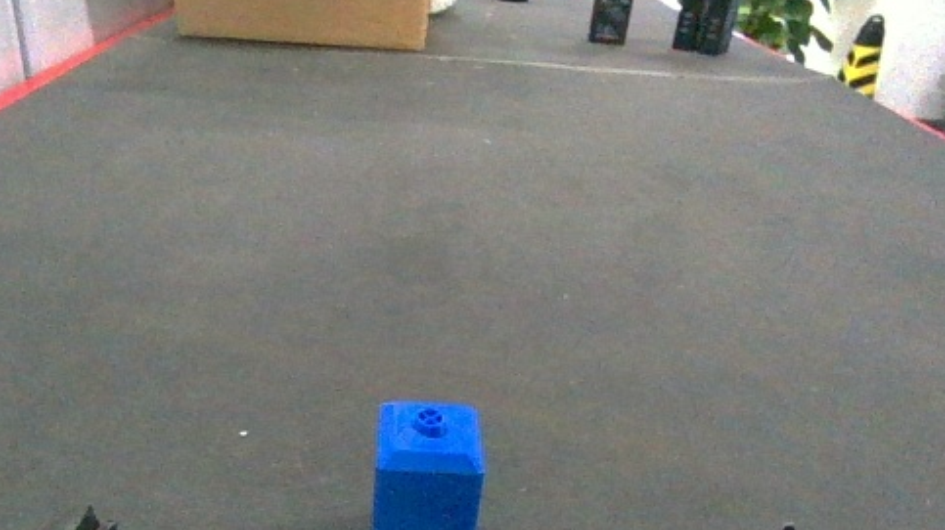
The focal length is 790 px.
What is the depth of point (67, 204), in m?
0.73
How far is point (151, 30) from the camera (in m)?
1.49
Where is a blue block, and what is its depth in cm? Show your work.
Location: (431, 460)
Endpoints: (374, 491), (479, 497)
Size in pixels = √((479 − 374)² + (497 − 491)²) = 105 px
Actual size ≈ 4.4 cm
Depth = focal length × actual size / size in pixels = 790 × 4.4 / 105 = 33.1 cm
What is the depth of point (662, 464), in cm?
43.4
